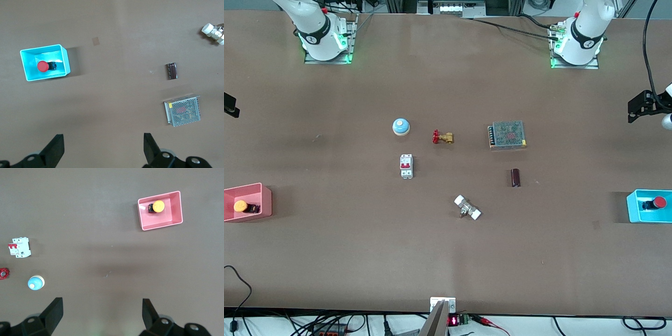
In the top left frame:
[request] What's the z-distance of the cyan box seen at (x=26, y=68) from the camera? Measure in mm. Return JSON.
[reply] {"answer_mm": 474}
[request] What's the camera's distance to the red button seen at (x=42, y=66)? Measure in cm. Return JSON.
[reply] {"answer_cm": 45.5}
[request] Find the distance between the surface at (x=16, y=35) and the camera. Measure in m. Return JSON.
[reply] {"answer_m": 0.516}
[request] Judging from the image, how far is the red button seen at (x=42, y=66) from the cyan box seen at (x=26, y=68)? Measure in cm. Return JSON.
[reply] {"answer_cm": 6.9}
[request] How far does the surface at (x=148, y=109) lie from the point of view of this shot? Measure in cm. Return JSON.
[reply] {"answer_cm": 56.1}
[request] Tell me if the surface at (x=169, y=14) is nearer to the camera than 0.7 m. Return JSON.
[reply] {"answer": true}
